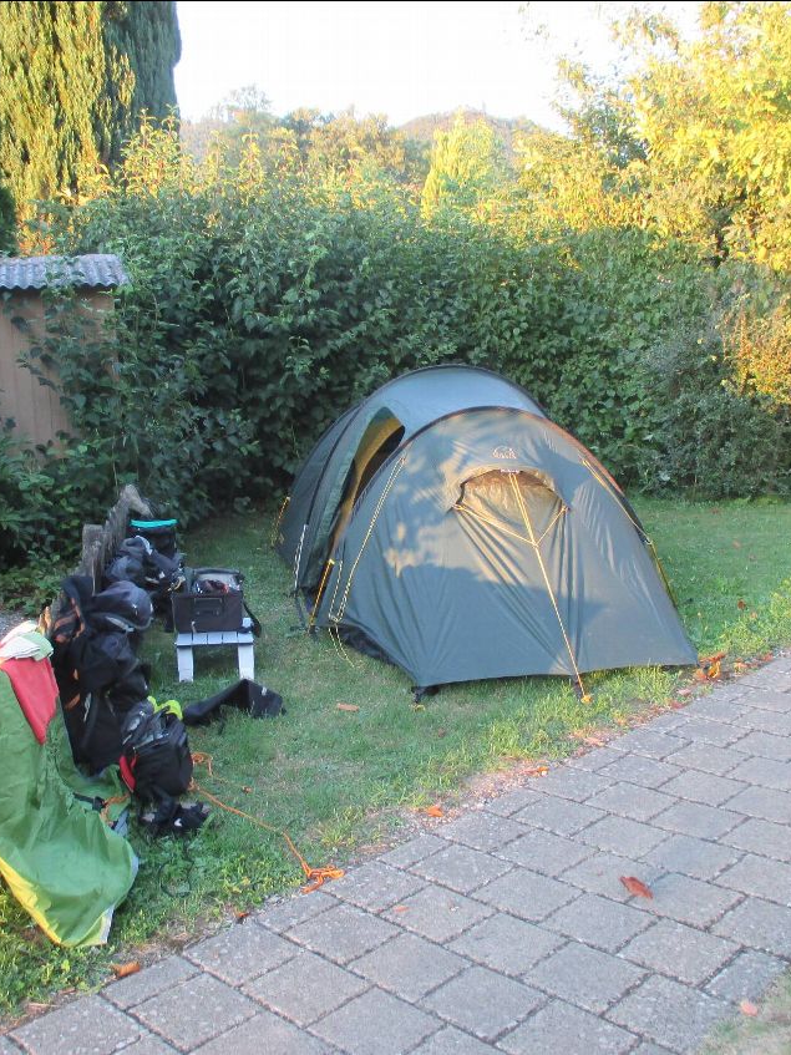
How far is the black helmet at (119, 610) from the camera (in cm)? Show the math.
Edge pixels: (87, 607), (153, 607)
True size ≈ 32.4 cm
Size in the image = 153 - 87 = 66 px
Focal length ≈ 1040 px
Distance from the camera = focal length * true size / size in the image = 1040 * 32.4 / 66 = 510.5 cm
